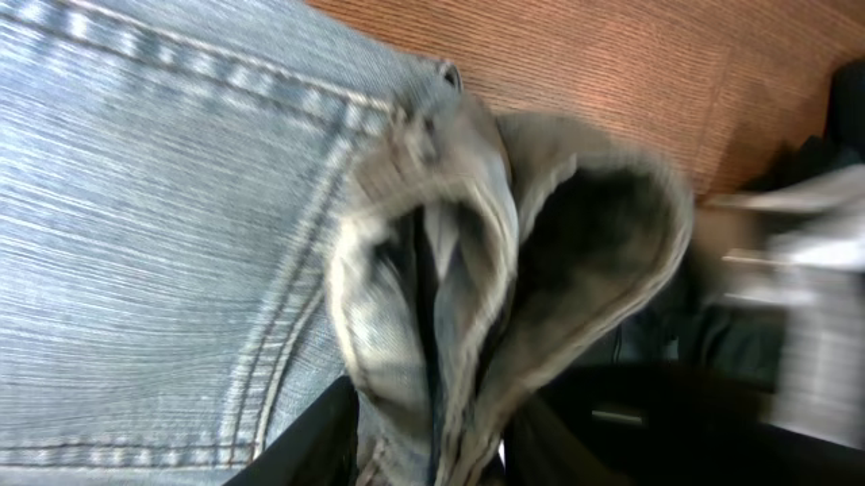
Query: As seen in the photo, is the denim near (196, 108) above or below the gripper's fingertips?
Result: The denim near (196, 108) appears above the gripper's fingertips in the photo.
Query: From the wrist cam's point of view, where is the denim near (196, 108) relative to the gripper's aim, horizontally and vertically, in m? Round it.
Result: You point straight at the denim near (196, 108) after moving 0.09m left and 0.05m up.
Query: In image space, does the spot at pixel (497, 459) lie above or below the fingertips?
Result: The spot at pixel (497, 459) appears below the fingertips in the picture.
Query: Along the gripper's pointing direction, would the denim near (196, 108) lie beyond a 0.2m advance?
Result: No.
